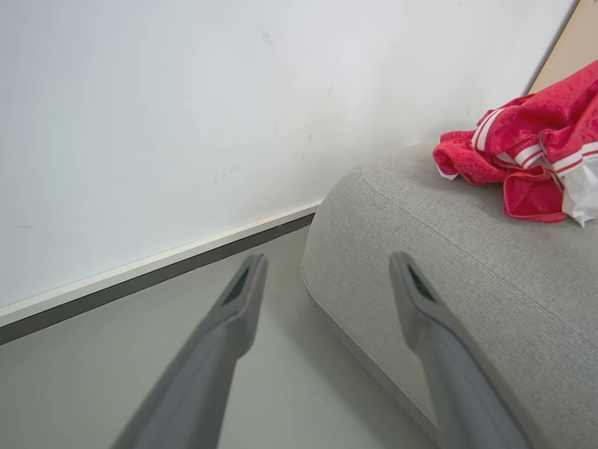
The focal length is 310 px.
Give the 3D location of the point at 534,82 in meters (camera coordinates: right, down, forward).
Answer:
(1.096, -0.669, 1.335)

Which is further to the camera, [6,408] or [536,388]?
[6,408]

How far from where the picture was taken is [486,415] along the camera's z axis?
5.1cm

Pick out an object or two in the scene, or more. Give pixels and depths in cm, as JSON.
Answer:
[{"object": "light grey seat", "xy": [513, 300], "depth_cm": 28.9}, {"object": "dark baseboard", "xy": [109, 293], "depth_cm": 55.6}, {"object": "red clothing", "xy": [539, 150], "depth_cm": 31.6}]

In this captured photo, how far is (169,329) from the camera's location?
544mm

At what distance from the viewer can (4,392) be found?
42.5cm

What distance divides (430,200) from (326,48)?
0.356 m

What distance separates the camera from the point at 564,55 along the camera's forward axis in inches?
44.76

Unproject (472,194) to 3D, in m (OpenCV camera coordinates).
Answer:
(0.221, -0.039, 0.372)

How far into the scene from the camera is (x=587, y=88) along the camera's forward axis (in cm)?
29.9

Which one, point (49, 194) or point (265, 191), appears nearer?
point (49, 194)

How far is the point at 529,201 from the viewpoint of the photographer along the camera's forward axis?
1.110ft

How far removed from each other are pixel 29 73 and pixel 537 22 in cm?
143.4

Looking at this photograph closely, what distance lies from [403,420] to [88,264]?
0.572 m

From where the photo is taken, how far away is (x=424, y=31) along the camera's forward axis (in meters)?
0.682

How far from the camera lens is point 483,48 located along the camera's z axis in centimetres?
88.9

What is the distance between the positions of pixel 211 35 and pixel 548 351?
54.5 centimetres

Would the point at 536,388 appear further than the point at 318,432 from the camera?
No
